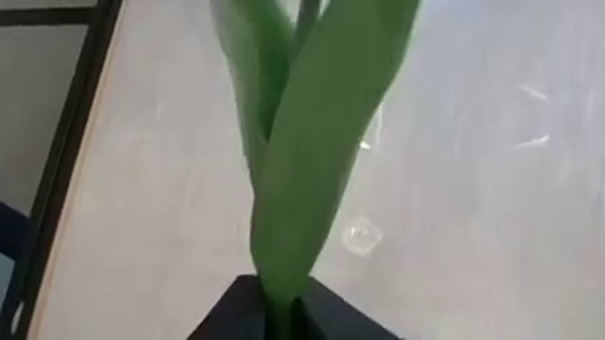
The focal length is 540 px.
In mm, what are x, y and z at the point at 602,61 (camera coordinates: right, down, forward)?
(165, -59, 327)

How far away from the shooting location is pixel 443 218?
0.290 m

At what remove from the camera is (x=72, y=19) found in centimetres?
156.9

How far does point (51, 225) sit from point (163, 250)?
0.244ft

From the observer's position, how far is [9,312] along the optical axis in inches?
10.99

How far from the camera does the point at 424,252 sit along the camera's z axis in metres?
0.282

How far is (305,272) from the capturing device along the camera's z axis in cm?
10.1

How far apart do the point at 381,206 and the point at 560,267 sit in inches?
3.51

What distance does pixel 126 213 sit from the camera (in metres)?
0.307

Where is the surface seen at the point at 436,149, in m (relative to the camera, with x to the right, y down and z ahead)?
(0.072, -0.010, 0.309)

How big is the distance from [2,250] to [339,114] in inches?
23.42

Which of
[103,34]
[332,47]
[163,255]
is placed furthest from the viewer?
[103,34]

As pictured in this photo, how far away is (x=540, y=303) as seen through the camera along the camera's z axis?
0.870ft

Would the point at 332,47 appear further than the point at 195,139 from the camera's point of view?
No

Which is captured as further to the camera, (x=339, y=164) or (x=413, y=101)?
(x=413, y=101)

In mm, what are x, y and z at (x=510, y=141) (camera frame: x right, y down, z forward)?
(110, -14, 308)

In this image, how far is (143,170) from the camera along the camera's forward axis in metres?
0.320

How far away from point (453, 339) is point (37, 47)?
1579 mm

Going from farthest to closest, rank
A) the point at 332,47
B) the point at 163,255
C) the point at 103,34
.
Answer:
1. the point at 103,34
2. the point at 163,255
3. the point at 332,47

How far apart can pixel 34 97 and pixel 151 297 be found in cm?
134.4

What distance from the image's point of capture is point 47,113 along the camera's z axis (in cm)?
139.0
